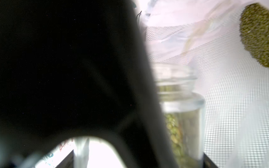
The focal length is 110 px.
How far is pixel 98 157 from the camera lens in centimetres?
6.2

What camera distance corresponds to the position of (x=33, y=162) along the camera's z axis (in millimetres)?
115

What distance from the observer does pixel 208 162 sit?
66 mm

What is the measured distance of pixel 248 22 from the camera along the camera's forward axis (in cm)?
19.5

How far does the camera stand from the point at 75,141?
0.07 m

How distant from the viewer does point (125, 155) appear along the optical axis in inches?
2.85

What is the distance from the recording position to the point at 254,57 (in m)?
0.22

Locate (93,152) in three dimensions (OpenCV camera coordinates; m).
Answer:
(-0.024, 0.037, 0.063)

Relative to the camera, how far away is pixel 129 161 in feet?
0.29

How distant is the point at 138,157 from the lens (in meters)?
0.07

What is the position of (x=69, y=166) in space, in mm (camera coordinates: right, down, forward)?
(-36, 43, 59)
